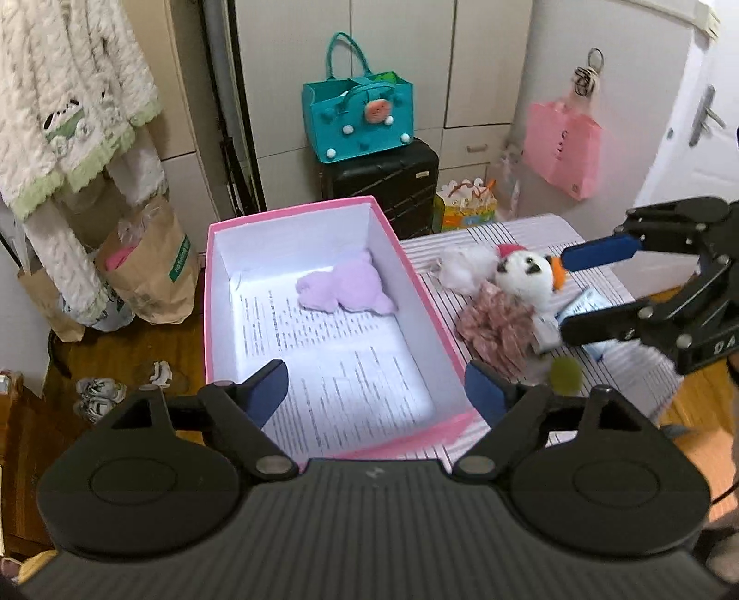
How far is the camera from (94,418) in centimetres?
82.3

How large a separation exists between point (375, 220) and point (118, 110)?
780mm

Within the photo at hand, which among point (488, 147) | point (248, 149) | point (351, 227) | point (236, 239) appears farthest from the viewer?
point (488, 147)

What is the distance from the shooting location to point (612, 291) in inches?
18.34

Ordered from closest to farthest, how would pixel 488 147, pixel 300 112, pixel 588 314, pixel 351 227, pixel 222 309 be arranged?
1. pixel 588 314
2. pixel 222 309
3. pixel 351 227
4. pixel 300 112
5. pixel 488 147

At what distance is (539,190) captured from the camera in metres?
1.208

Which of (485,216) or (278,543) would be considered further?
(485,216)

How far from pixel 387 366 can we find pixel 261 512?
342 millimetres

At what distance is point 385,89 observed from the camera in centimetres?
80.3

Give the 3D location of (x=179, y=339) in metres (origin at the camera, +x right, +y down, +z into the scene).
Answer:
(-0.717, 0.204, 1.130)

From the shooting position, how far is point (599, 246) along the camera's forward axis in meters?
0.186

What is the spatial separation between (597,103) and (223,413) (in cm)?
120.4

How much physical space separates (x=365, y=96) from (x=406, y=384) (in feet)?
2.424

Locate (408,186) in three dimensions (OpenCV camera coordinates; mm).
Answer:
(110, -299, 1011)

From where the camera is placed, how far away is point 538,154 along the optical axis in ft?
3.479

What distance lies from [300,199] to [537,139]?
2.852ft

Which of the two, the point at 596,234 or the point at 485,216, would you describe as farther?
the point at 485,216

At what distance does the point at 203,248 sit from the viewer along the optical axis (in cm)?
127.2

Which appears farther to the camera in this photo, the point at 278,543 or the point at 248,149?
the point at 248,149

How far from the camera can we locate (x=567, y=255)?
0.202m

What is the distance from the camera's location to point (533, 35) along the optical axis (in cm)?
94.4

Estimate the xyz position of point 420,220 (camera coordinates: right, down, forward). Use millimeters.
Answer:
(159, -216, 1138)

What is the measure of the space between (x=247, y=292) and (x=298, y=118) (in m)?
0.727
